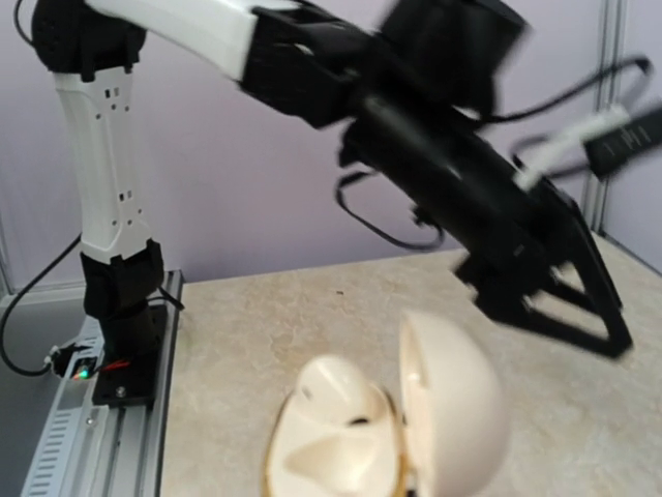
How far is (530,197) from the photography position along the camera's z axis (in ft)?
0.912

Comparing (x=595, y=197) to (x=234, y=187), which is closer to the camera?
(x=234, y=187)

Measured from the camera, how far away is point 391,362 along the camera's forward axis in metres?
0.587

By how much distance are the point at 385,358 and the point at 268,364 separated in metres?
0.134

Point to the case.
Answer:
(341, 456)

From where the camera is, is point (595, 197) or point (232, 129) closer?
point (232, 129)

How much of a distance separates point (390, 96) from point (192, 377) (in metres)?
0.409

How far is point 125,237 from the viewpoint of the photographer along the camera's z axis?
0.521 m

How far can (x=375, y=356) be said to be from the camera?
0.599 metres

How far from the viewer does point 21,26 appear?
2.084 feet

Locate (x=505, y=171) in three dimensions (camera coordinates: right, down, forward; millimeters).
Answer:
(102, -44, 288)

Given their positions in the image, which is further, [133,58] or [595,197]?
[595,197]

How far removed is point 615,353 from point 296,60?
0.247 m

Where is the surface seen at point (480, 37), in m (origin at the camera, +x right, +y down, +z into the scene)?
(0.079, -0.108, 0.254)

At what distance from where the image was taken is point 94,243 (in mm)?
520

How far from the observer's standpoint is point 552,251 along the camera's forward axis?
10.20 inches

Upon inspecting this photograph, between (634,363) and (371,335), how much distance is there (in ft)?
1.025

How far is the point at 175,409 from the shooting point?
0.530 metres
